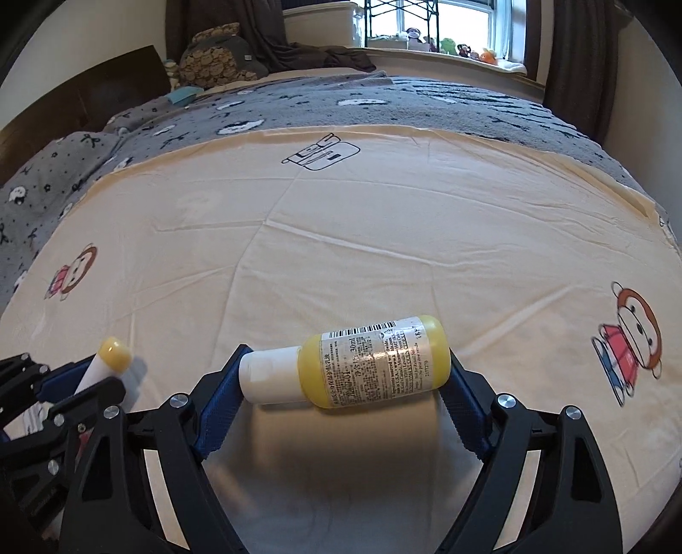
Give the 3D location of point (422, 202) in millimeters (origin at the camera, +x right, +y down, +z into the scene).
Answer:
(66, -63, 197)

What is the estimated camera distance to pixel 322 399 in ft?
0.28

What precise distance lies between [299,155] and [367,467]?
0.29 m

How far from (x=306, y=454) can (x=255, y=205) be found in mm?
192

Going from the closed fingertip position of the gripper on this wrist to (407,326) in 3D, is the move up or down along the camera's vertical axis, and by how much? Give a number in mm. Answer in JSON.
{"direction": "up", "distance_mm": 20}

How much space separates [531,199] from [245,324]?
26.8 cm

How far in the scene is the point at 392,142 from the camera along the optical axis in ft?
0.89

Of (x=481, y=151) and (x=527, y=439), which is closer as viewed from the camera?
(x=527, y=439)

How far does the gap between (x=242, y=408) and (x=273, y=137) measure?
0.32 metres

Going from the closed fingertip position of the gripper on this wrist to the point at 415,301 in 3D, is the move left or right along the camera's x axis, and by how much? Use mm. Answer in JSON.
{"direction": "right", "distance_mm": 41}

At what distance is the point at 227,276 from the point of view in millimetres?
163

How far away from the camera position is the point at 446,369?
85mm

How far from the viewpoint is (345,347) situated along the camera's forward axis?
3.56 inches

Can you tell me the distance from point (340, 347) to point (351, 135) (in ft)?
0.93

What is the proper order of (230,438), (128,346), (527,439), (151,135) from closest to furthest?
(527,439) < (230,438) < (128,346) < (151,135)

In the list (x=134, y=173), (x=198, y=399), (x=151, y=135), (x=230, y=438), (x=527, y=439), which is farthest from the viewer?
(x=151, y=135)

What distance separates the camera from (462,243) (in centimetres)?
16.7

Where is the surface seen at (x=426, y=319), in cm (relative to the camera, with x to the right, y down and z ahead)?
(3.2, 1.5, 9.5)

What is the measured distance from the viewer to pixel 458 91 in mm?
594

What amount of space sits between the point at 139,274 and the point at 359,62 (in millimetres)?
1342

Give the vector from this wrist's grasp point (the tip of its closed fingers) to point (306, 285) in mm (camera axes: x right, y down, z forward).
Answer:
(-21, -34, 25)

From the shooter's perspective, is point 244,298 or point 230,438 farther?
point 244,298

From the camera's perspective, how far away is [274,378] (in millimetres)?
90

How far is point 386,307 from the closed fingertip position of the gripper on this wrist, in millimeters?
34

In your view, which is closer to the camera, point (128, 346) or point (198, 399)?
point (198, 399)

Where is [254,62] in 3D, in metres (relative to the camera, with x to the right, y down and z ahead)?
(-0.462, -1.178, 0.991)

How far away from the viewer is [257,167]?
0.857ft
